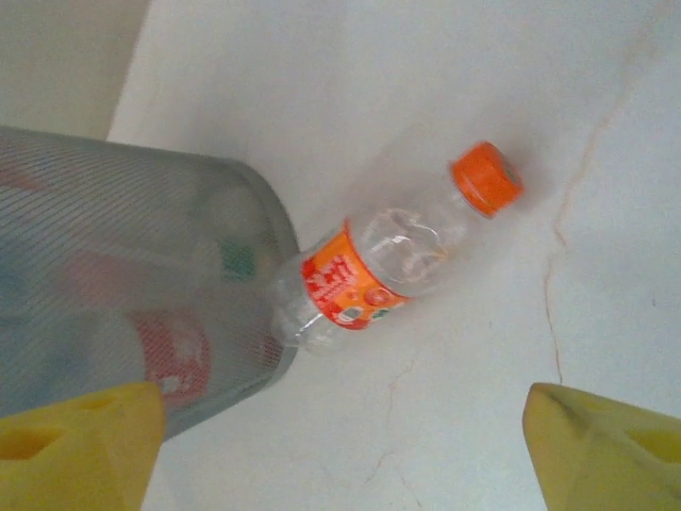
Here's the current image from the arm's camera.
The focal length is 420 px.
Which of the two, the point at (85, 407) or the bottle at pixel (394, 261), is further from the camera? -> the bottle at pixel (394, 261)
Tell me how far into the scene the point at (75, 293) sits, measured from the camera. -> 8.1 inches
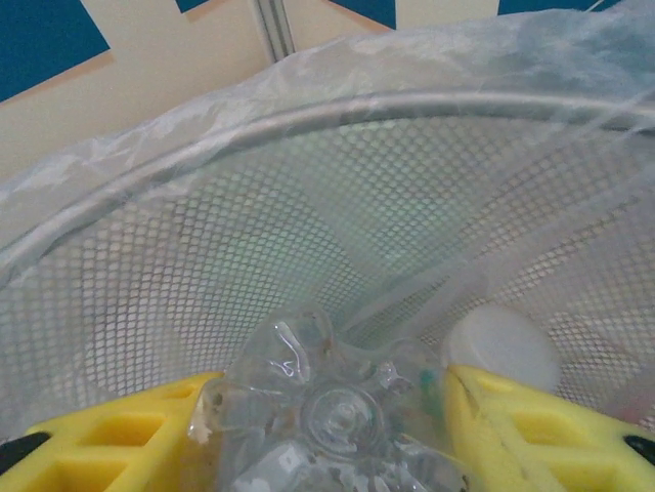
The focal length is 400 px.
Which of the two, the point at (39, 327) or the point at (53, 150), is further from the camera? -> the point at (53, 150)
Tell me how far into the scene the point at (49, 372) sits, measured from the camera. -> 4.5 inches
